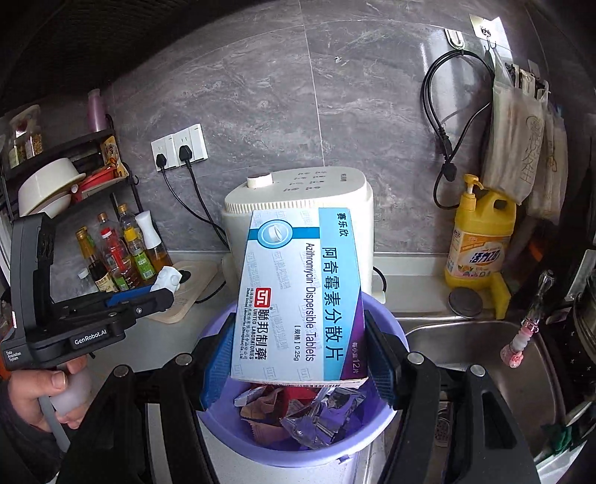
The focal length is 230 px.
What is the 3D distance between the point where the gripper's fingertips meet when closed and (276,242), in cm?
4.6

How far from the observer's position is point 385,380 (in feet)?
0.235

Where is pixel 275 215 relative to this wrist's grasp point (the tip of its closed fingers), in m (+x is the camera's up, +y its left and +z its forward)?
(0.062, 0.015, 0.012)

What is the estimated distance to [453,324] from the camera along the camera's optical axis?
35.3cm

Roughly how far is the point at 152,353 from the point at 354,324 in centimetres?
46.4

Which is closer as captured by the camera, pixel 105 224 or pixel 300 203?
pixel 300 203

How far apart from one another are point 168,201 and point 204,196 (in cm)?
13.6

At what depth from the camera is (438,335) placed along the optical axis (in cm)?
36.8

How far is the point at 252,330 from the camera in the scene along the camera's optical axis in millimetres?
104

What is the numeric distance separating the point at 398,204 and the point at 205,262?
51.6 centimetres

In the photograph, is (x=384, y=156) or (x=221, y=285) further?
(x=221, y=285)

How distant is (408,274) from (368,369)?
0.456 m

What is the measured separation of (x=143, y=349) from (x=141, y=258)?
0.287 metres

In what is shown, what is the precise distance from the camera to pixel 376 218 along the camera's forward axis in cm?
45.9

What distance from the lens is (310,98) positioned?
0.359m

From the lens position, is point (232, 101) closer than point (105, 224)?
Yes

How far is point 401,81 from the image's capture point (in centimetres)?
29.7

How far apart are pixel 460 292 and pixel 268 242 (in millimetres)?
452

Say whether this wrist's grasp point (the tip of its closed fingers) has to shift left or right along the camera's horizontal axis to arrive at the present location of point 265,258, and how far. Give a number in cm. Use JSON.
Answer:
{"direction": "left", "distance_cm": 1.9}

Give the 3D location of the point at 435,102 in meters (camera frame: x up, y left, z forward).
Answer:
(0.284, -0.255, 0.297)

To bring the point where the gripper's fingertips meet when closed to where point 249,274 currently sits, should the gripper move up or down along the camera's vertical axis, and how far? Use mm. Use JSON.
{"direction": "up", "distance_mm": 26}

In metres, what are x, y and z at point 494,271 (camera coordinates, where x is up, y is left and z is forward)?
(-0.035, -0.425, 0.357)

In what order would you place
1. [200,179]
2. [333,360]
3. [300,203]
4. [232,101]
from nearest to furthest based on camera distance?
[333,360] < [300,203] < [232,101] < [200,179]

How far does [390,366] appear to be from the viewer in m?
0.071

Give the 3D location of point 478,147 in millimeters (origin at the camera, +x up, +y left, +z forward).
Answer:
(215, -357, 309)

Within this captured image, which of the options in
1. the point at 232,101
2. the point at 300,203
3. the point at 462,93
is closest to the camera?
the point at 300,203

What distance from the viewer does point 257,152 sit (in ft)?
1.445
